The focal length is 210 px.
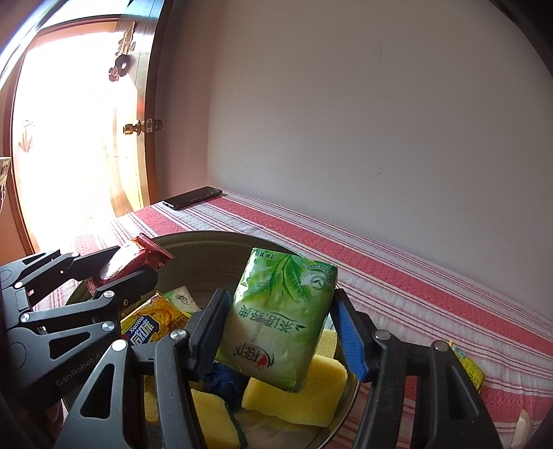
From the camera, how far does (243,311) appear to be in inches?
4.01

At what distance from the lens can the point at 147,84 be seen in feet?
1.591

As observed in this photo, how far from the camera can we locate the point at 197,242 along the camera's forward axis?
0.248m

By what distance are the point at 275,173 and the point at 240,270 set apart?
1.069 feet

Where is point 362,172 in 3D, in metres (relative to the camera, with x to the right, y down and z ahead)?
(0.169, -0.132, 0.393)

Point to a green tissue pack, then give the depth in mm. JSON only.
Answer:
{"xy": [282, 321], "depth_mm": 96}

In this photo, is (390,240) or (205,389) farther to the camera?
(390,240)

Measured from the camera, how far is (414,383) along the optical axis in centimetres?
14.6

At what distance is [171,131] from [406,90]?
0.805 meters

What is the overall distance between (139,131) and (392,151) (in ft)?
2.636

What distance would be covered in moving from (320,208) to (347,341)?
0.417 meters

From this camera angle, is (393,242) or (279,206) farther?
(279,206)

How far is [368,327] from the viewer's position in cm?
8.0

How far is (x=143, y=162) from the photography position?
2.094 ft

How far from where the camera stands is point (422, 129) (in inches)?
11.30

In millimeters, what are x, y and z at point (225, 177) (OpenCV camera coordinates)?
(-163, -186, 618)

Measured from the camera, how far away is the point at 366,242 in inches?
15.83

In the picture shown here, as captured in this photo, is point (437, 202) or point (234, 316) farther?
point (437, 202)
